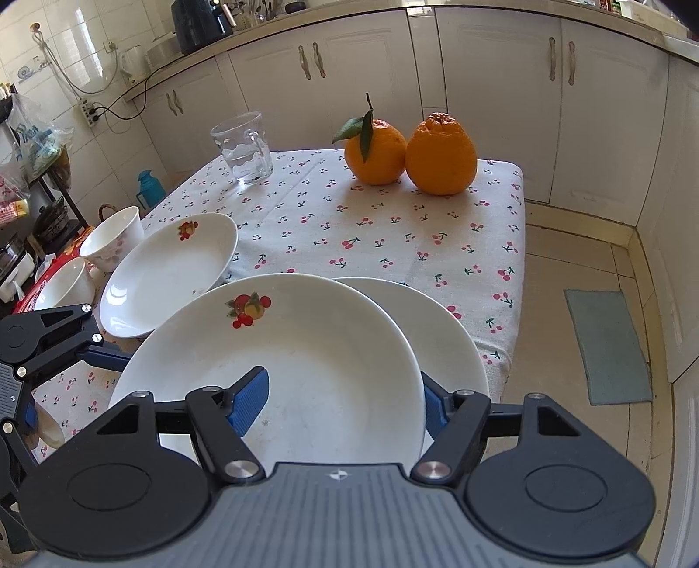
distance from pixel <540, 455> to the held plate at pixel <280, 363>: 5.3 in
